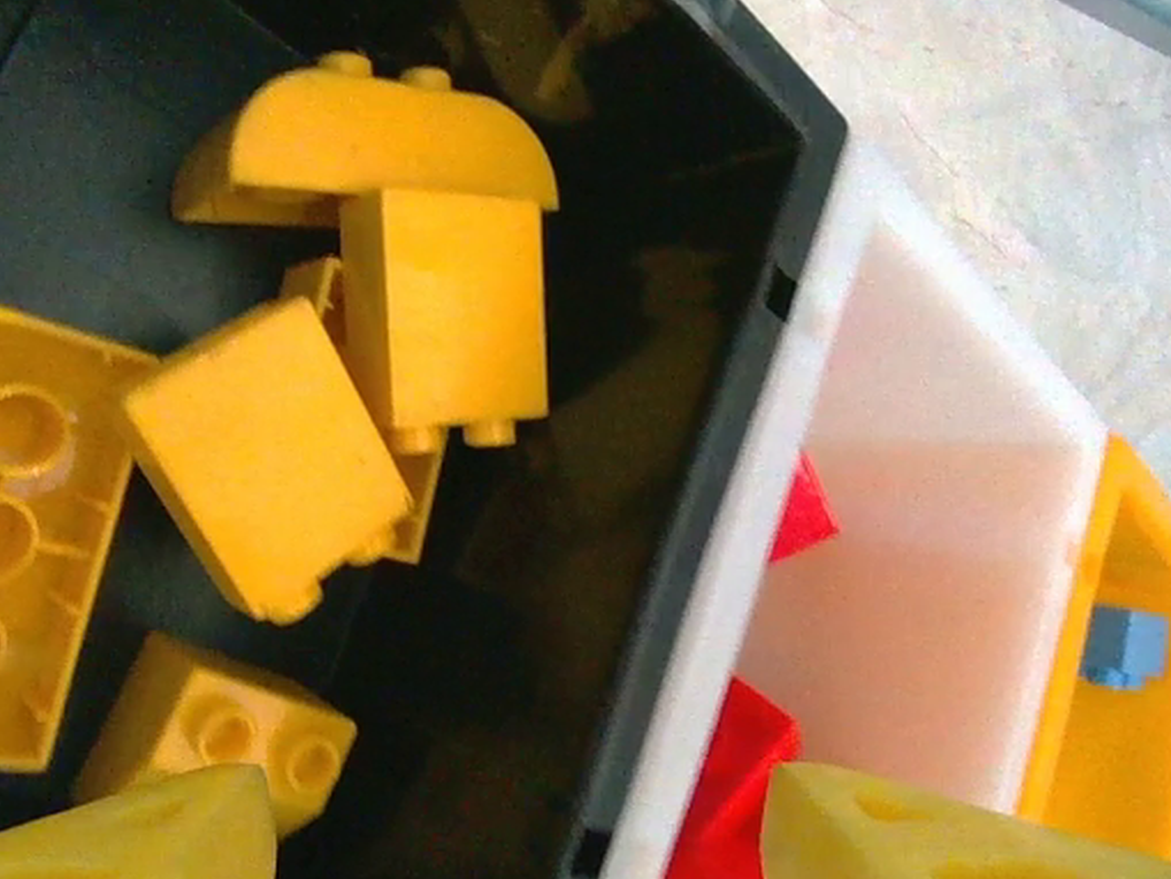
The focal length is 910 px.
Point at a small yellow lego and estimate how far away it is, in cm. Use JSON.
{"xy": [189, 712], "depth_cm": 13.9}
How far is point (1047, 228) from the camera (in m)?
0.360
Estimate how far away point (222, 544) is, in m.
0.129
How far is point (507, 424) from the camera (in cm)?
15.8
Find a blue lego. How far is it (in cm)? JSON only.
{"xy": [1126, 654], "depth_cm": 27.0}
